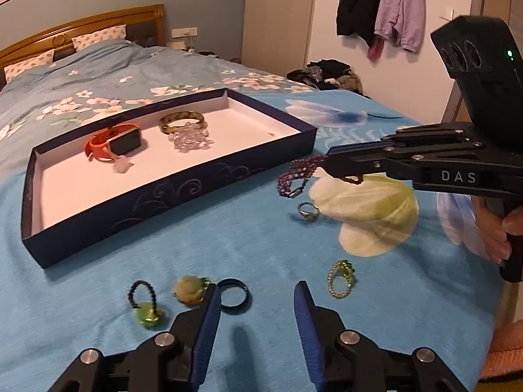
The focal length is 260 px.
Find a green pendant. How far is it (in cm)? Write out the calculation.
Pixel: (192, 289)
Opposite edges: (183, 304), (196, 275)
Apparent size = √((196 − 183)² + (304 − 275)²) = 32 px
Physical size ≈ 1.9 cm
Distance = focal length × physical size / apparent size = 260 × 1.9 / 32 = 15.4 cm
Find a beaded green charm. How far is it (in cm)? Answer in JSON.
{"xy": [145, 308], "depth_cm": 13.3}
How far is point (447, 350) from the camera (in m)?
0.124
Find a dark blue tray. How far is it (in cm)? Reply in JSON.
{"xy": [171, 195], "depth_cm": 19.4}
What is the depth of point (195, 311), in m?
0.096
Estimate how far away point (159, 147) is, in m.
0.272
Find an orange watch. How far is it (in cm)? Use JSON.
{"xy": [114, 145], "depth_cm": 24.0}
